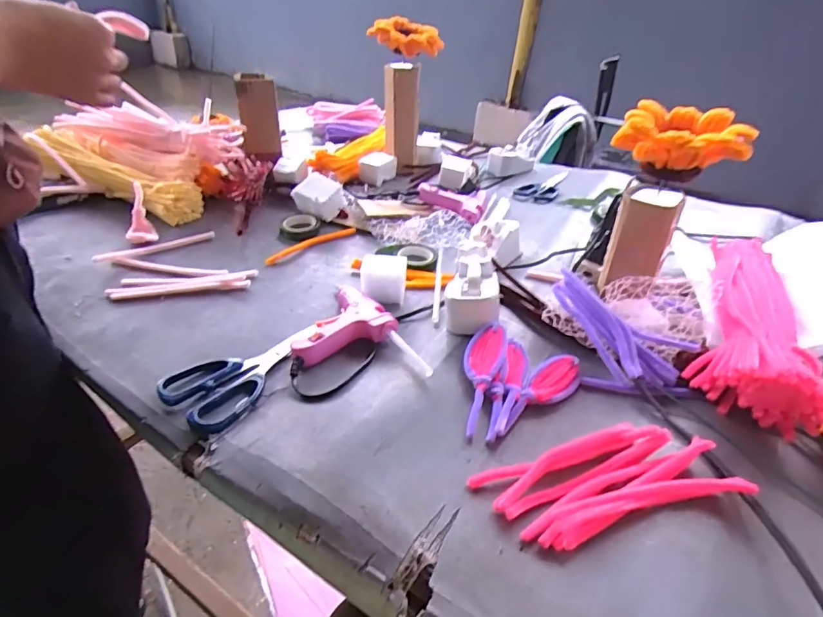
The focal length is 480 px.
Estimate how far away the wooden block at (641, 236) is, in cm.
51.4
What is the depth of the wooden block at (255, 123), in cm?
76.6
